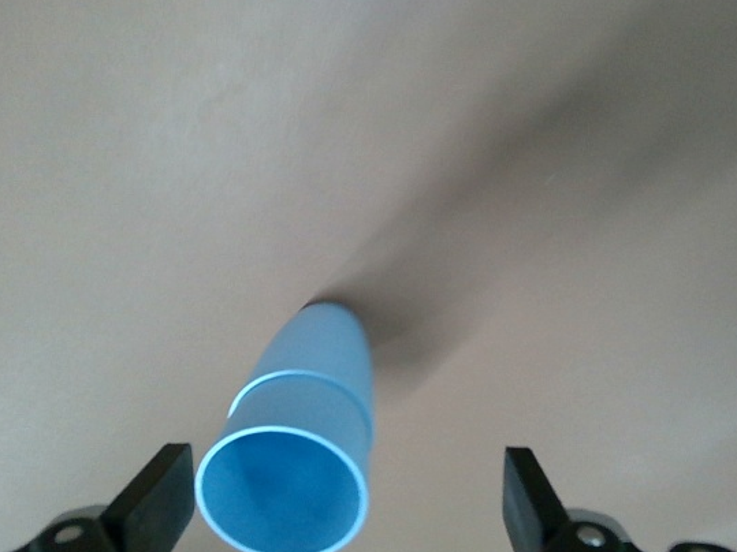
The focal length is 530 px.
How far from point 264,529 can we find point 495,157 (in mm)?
240

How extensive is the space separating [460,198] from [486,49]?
0.090m

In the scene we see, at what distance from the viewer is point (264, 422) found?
201 mm

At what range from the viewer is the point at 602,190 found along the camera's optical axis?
1.079 ft

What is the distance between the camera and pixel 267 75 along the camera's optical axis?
0.315 metres

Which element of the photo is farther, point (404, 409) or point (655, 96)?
point (404, 409)

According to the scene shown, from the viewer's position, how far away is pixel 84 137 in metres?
0.338

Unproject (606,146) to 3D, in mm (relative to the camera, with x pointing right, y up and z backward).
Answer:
(147, 80, -318)

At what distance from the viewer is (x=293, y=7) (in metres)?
0.299

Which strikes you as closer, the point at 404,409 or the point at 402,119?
the point at 402,119

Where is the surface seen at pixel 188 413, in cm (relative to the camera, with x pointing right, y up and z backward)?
(-14.2, -10.8, -42.2)

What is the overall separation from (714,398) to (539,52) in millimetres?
287

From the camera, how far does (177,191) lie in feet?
1.144

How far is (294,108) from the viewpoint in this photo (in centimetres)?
32.2

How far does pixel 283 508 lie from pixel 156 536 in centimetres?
11.0

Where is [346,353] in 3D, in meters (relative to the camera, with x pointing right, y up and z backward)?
(-0.012, -0.042, -0.293)

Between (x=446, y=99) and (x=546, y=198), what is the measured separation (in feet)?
0.296

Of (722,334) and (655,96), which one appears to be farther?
(722,334)

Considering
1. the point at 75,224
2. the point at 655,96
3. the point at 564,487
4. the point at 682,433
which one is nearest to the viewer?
the point at 655,96

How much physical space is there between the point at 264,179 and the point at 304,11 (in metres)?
0.103

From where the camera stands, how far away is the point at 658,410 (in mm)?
394

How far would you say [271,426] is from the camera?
0.649 feet

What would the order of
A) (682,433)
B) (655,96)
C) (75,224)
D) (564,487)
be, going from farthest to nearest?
1. (564,487)
2. (682,433)
3. (75,224)
4. (655,96)
